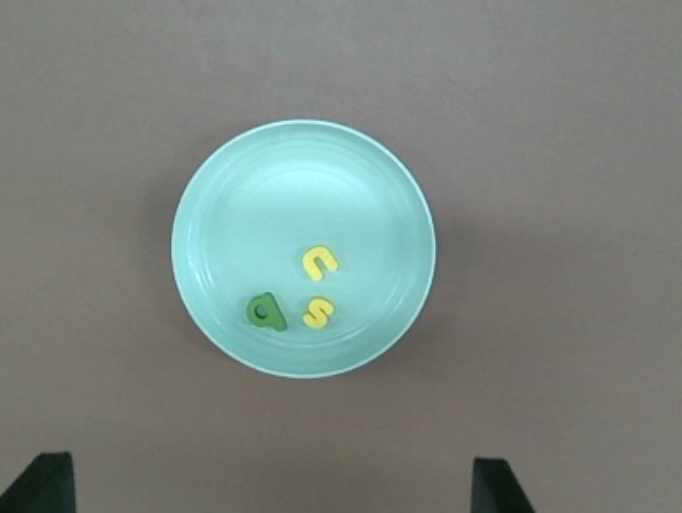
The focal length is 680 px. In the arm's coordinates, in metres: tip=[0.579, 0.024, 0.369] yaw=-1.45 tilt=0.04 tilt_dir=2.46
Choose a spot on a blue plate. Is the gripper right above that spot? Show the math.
Blue plate: at (303, 230)
Going straight down, the gripper lands at: (320, 236)
Gap right in the picture ≈ -0.014 m
Gap up in the picture ≈ 0.005 m
Picture right, in the arm's axes = (cos(yaw), sin(yaw)) = (cos(-1.45), sin(-1.45)) = (0.121, -0.993)
Picture up, in the arm's axes = (-sin(yaw), cos(yaw)) = (0.993, 0.121)
Move = gap right · picture right + gap up · picture up = -0.014 · (0.121, -0.993) + 0.005 · (0.993, 0.121) = (0.003, 0.015) m
New position = tip + move = (0.579, 0.024) + (0.003, 0.015) = (0.582, 0.039) m
Distance to move = √(0.003² + 0.015²) = 0.015 m
Lined up (within 0.02 m)? 0.015 < 0.02, so yes
